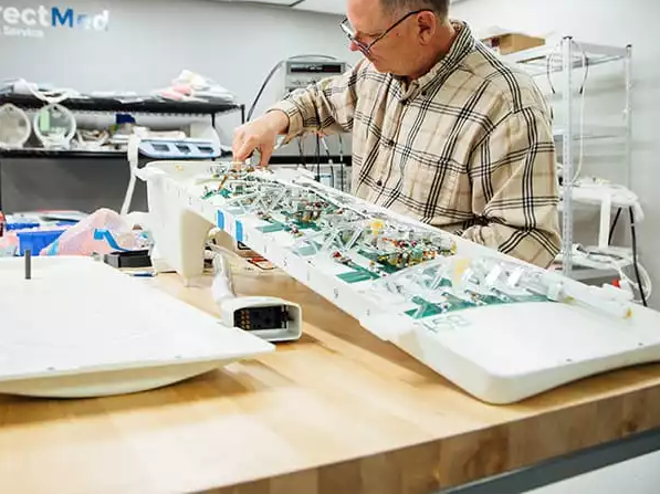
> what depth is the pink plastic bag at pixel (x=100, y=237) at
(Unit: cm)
184cm
